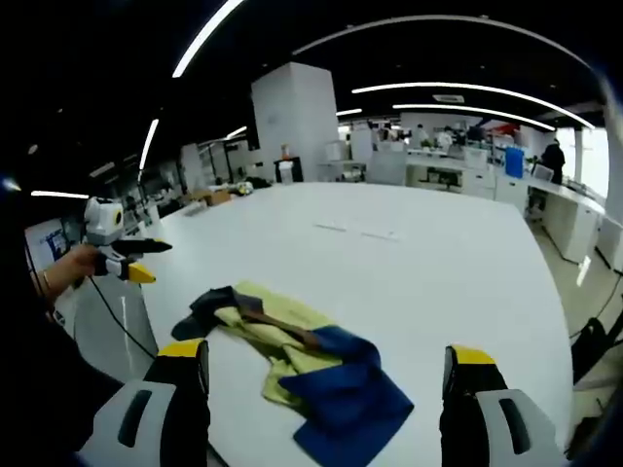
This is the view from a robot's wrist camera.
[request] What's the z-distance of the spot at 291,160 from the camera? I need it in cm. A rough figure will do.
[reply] Roughly 279 cm.
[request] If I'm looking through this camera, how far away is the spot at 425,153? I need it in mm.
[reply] Roughly 3815 mm.
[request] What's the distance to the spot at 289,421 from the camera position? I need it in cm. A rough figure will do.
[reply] Roughly 18 cm.
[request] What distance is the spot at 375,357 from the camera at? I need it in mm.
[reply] Roughly 211 mm.
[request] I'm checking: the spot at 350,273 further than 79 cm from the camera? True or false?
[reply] False.
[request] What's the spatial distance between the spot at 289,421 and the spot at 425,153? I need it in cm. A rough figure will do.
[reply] Roughly 492 cm.
